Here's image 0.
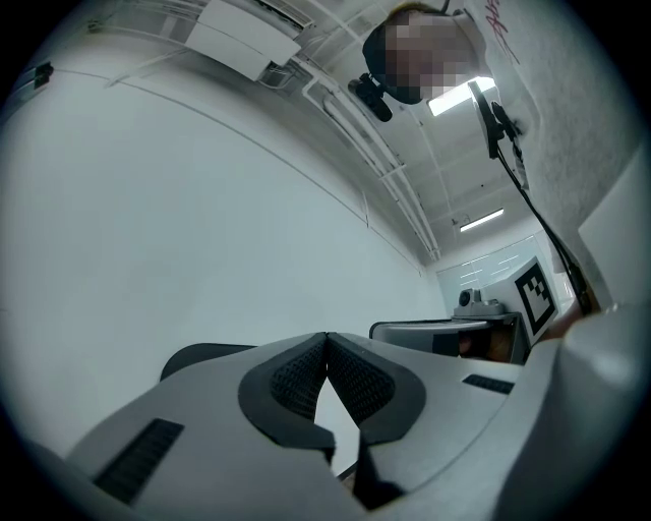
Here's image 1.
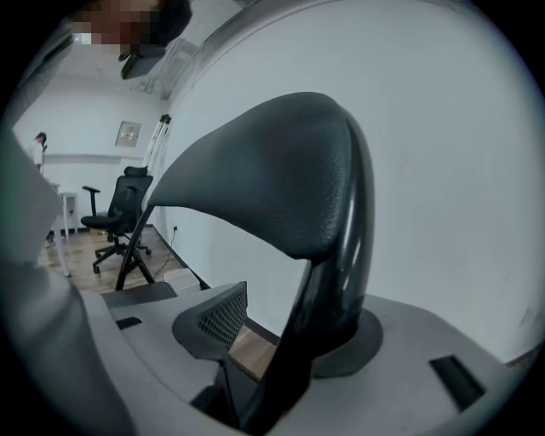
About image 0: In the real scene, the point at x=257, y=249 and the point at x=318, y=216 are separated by 55.3 centimeters, point to point.
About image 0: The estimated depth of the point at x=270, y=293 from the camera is 62.1 centimeters.
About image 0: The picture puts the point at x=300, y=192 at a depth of 100.1 centimeters.
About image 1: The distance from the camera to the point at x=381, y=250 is 26.2 centimeters.
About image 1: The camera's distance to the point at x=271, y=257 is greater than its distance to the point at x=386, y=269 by 22.2 centimeters.
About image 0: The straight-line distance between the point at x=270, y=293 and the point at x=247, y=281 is 10.8 centimeters.
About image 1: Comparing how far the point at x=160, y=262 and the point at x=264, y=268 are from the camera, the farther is the point at x=160, y=262.
